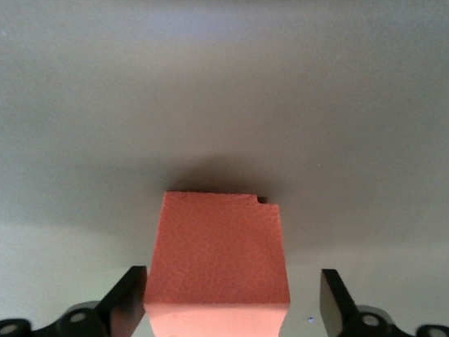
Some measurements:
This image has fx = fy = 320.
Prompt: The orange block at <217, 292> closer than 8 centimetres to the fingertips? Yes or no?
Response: yes

